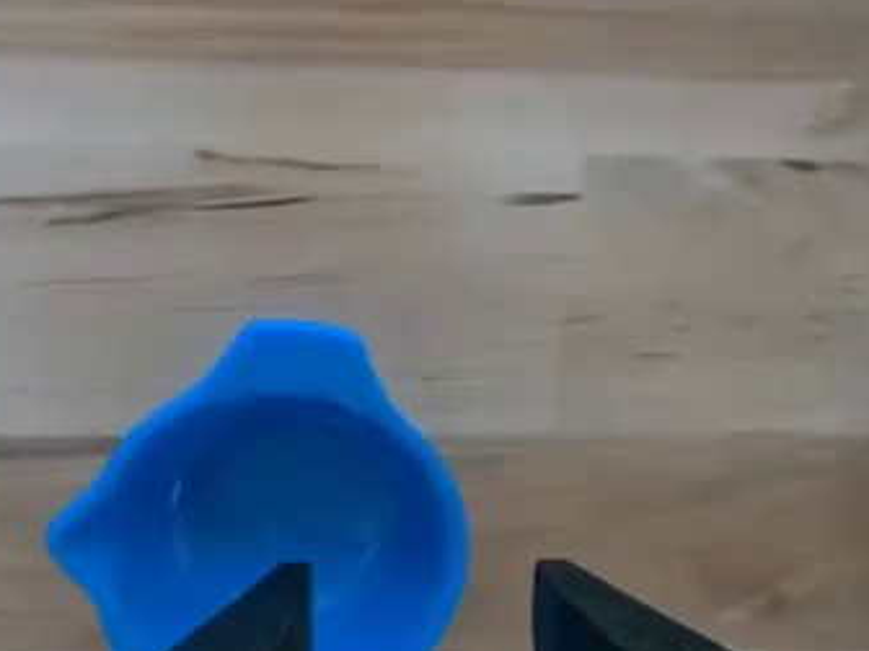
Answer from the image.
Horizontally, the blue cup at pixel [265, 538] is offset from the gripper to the left.
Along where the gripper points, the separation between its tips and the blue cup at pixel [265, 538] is 1.0 inches.
